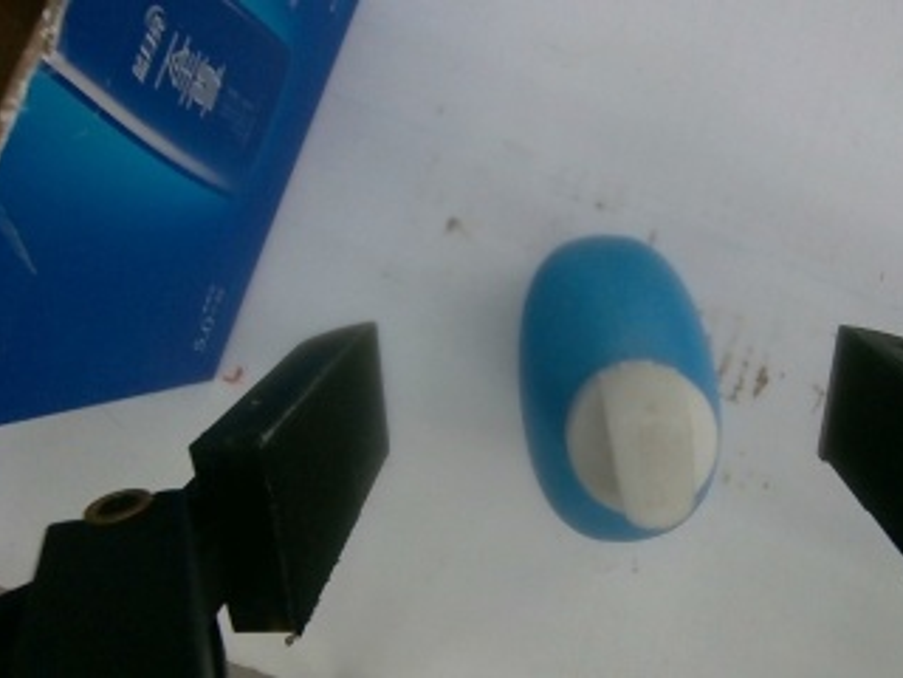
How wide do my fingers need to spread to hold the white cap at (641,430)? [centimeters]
roughly 3.2 cm

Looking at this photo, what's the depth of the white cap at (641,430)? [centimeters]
It's 12.7 cm away.

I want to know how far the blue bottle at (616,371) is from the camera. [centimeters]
I'd estimate 13.9 cm.

